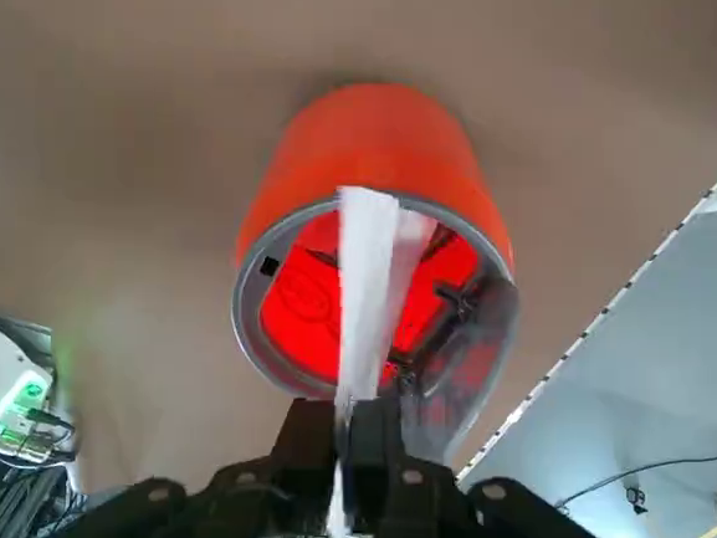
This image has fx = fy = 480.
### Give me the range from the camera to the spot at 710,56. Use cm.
Around 38.1 centimeters

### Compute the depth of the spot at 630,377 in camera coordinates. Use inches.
Around 64.9 inches

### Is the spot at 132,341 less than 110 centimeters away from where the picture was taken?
Yes

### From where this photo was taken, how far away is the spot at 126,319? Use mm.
Around 553 millimeters

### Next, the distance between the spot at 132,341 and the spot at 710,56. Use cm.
Around 63.8 centimeters

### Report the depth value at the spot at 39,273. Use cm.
Around 52.2 centimeters

